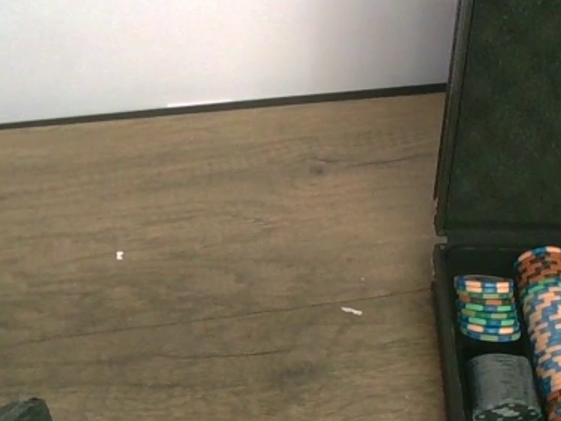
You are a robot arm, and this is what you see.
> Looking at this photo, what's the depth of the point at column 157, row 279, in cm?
43.9
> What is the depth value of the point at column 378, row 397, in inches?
14.5
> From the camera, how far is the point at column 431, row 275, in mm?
430
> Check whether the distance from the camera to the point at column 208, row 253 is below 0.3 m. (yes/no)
no
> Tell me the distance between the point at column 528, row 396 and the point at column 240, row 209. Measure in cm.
25.9
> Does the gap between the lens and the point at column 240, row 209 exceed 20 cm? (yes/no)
yes
